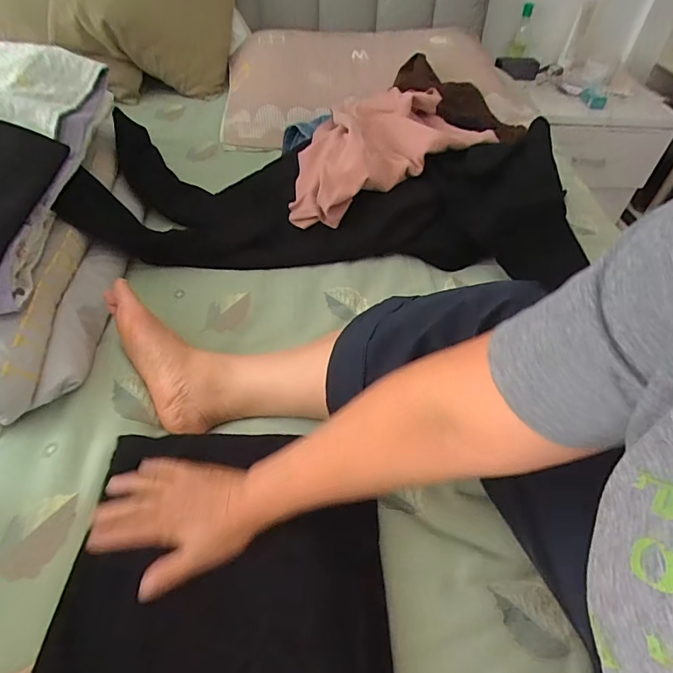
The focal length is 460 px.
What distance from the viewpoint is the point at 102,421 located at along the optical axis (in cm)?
53.2

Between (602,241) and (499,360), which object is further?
(602,241)

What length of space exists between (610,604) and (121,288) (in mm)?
567

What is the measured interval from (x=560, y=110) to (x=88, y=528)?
5.008ft

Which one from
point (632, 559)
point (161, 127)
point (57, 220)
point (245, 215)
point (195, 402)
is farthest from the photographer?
point (161, 127)

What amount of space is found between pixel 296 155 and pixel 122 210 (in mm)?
315

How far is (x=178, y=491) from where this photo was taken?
0.453 meters

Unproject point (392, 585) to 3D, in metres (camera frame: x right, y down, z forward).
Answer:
(0.053, 0.234, 0.429)

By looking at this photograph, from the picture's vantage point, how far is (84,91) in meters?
0.706

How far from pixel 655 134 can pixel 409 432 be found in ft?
5.050

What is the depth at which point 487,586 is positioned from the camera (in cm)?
44.6

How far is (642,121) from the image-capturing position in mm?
1342

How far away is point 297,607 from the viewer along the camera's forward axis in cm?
40.1

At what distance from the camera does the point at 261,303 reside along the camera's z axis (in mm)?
700

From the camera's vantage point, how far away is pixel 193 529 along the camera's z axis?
0.425m

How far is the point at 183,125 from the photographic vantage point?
38.84 inches

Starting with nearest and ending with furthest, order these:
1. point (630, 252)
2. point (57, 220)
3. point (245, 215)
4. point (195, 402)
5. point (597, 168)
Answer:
point (630, 252), point (195, 402), point (57, 220), point (245, 215), point (597, 168)

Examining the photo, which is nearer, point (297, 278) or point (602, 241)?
point (297, 278)

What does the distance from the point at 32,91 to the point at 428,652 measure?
84.1 cm

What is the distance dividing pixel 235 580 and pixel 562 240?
28.51 inches

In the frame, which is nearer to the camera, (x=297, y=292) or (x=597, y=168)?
(x=297, y=292)

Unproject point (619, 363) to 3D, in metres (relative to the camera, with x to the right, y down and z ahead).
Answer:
(0.133, 0.012, 0.214)

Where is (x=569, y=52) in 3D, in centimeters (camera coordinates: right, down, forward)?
(74.8, -91.4, 147.2)
